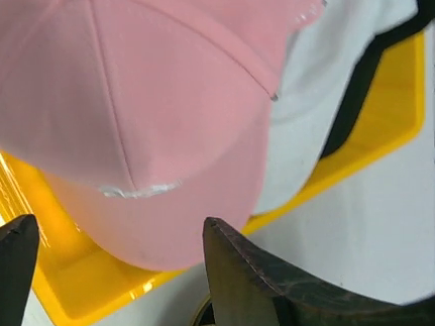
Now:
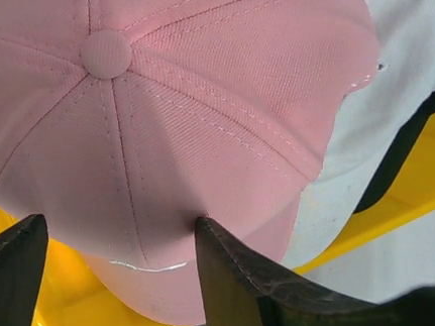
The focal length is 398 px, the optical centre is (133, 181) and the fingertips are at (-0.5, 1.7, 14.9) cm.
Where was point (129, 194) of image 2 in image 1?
[113, 111]
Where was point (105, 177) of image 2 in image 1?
[90, 94]
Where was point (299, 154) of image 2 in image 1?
[258, 68]
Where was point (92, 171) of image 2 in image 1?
[76, 88]
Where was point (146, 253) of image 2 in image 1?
[134, 176]
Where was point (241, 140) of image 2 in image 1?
[207, 53]
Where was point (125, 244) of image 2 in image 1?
[113, 168]
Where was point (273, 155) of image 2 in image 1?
[236, 68]
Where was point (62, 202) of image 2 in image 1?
[52, 127]
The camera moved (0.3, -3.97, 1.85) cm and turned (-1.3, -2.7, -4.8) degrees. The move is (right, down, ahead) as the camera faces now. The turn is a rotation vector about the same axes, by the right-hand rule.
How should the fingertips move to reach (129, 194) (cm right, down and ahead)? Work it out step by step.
Match in image 1: (113, 111)
Lens distortion: small
With the camera's turn undone = (113, 111) rotated by (1.3, 2.7, 4.8) degrees = (138, 101)
Shift in y = 101 - 194 = -93 px
Pixels from centre = 101 - 181 = -80 px
Depth = (focal length * move down - pixels from centre * move ahead) / shift = (398 * (-3.97) - (-80) * 1.85) / (-93) = (-1580.06 - (-148)) / (-93) = -1432.06 / (-93) = 15.4 cm
Right of the camera = (x - centre x) * depth / focal length = (129 - 133) * 15.4 / 398 = -0.2 cm
Down from the camera = (y - centre y) * depth / focal length = (194 - 181) * 15.4 / 398 = 0.5 cm
Offset = (right, down, depth) - fingertips = (-0.2, 0.5, 15.4) - (-0.5, 1.7, 14.9) = (0.3, -1.2, 0.5) cm
Would the fingertips close on that exact spot? maybe
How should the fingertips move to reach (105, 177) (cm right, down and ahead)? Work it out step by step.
Match in image 1: (90, 94)
Lens distortion: small
With the camera's turn undone = (90, 94) rotated by (1.3, 2.7, 4.8) degrees = (117, 82)
Shift in y = 82 - 177 = -95 px
Pixels from centre = 82 - 181 = -99 px
Depth = (focal length * move down - pixels from centre * move ahead) / shift = (398 * (-3.97) - (-99) * 1.85) / (-95) = (-1580.06 - (-183.15)) / (-95) = -1396.91 / (-95) = 14.7 cm
Right of the camera = (x - centre x) * depth / focal length = (105 - 133) * 14.7 / 398 = -1.0 cm
Down from the camera = (y - centre y) * depth / focal length = (177 - 181) * 14.7 / 398 = -0.1 cm
Offset = (right, down, depth) - fingertips = (-1.0, -0.1, 14.7) - (-0.5, 1.7, 14.9) = (-0.5, -1.8, -0.2) cm
Would the fingertips close on that exact spot? maybe
